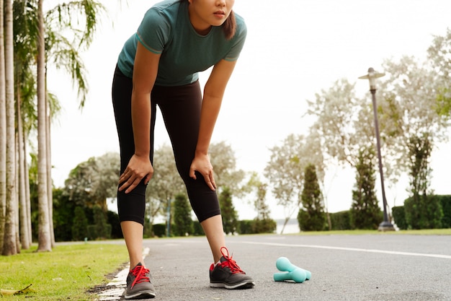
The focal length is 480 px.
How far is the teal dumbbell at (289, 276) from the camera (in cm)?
300.8
